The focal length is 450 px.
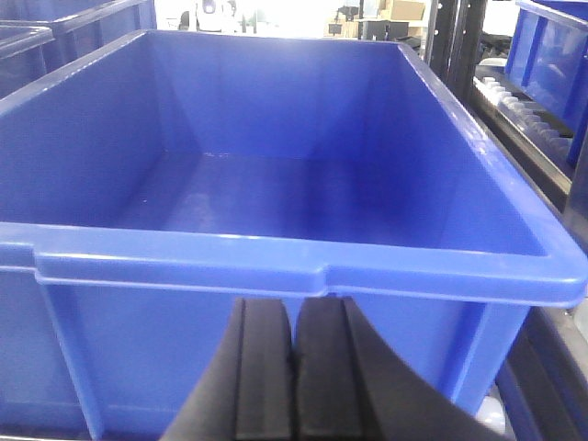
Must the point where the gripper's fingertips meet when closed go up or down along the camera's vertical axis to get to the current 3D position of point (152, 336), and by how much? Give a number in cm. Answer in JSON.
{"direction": "down", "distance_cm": 3.6}

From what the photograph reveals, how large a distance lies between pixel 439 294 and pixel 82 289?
162 mm

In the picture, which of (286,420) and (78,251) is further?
(78,251)

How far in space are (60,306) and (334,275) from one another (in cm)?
13.1

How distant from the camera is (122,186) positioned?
520 mm

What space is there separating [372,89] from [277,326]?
0.55 metres

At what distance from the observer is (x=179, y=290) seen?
0.694 feet

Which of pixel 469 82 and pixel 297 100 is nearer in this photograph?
pixel 297 100

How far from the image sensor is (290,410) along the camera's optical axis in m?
0.08

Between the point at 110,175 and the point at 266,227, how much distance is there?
175 mm

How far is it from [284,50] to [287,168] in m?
0.15

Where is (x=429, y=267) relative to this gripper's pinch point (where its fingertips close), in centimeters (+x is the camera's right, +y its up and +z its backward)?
(5.8, 0.3, -7.6)

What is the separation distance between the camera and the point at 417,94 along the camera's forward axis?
0.46 meters

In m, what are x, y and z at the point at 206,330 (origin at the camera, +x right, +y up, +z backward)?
(-0.043, -0.062, -0.226)

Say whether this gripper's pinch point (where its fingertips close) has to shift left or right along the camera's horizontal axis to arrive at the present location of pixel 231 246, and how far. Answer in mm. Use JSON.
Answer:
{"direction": "left", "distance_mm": 28}

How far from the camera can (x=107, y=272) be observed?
0.20m

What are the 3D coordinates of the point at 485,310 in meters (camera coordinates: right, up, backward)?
(0.087, -0.048, -0.209)

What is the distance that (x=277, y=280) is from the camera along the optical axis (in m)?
0.20

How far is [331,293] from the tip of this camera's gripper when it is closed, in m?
0.08

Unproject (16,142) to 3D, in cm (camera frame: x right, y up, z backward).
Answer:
(-20.0, 4.5, -33.2)

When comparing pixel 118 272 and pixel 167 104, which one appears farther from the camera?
pixel 167 104

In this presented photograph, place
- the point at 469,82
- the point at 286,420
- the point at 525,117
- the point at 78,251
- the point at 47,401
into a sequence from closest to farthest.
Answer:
the point at 286,420, the point at 78,251, the point at 47,401, the point at 525,117, the point at 469,82

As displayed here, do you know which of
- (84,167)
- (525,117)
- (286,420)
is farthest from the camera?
(525,117)

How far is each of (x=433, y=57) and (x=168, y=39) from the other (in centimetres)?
57.3

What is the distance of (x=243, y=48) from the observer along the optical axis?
594 millimetres

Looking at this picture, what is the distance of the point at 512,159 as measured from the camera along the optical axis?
730 mm

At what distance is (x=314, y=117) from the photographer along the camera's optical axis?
636 mm
